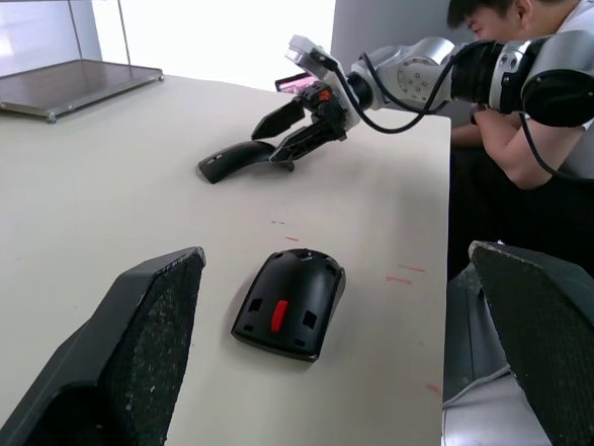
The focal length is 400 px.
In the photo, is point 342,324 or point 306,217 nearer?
point 342,324

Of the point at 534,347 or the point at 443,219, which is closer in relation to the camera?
the point at 534,347

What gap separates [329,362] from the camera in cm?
24.8

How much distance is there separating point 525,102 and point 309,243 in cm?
24.1

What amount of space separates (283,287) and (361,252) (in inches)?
4.32

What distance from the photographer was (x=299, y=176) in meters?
0.468

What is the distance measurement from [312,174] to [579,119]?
26.9cm

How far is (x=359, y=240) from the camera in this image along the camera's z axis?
36.4 cm

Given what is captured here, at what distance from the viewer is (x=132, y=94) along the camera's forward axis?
0.734 meters

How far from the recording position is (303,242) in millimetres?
357

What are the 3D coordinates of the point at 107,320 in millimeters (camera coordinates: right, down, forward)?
(-30, 16, 64)

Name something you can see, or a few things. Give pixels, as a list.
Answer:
- person [528,155]

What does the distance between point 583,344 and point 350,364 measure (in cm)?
19.7

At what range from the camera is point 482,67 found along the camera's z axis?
15.50 inches

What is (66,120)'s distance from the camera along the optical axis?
59.8 centimetres

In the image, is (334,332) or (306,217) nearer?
(334,332)

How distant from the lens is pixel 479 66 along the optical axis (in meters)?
0.396

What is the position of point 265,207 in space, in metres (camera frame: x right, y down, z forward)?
(-0.031, -0.015, 0.406)
